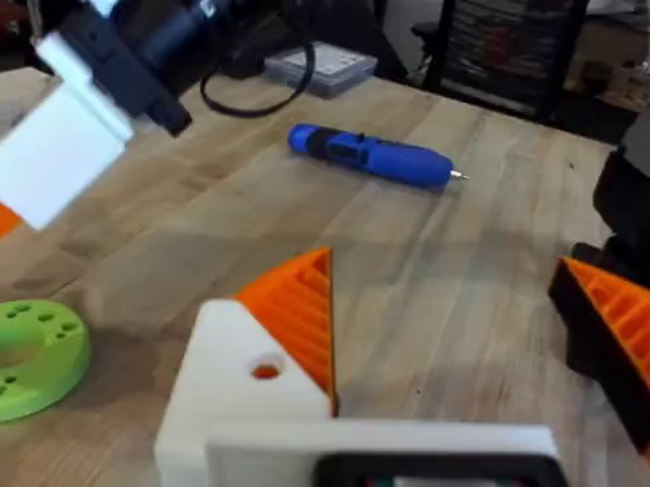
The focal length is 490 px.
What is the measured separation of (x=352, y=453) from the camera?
8.6cm

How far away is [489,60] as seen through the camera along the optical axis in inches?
65.20

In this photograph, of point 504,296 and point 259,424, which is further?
point 504,296

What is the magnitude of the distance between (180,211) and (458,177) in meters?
0.35

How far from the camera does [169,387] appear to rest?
0.33 metres

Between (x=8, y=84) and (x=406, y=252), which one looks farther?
(x=8, y=84)

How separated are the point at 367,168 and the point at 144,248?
287mm

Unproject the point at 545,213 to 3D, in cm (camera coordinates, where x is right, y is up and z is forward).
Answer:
(26.6, 3.7, 59.5)

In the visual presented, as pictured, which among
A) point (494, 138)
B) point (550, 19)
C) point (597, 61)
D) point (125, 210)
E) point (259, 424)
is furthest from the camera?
point (597, 61)

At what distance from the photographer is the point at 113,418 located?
1.000 feet

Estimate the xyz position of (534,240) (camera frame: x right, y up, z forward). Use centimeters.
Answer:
(23.0, 0.4, 54.2)

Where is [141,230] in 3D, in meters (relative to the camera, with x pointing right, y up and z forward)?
(-0.172, 0.012, 0.464)

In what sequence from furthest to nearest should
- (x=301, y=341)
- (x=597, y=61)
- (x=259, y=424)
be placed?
1. (x=597, y=61)
2. (x=301, y=341)
3. (x=259, y=424)

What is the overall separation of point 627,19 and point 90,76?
206.4 centimetres

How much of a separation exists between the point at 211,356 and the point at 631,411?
104 mm

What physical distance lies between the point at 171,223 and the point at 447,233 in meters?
0.28

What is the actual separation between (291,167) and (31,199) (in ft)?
1.30

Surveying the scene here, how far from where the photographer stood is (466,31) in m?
1.65

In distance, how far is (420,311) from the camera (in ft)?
1.39

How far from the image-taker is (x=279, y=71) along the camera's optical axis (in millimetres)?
841

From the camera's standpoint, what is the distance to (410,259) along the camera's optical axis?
0.48 meters

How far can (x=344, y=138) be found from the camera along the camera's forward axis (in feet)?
2.02

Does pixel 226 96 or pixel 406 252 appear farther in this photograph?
pixel 226 96
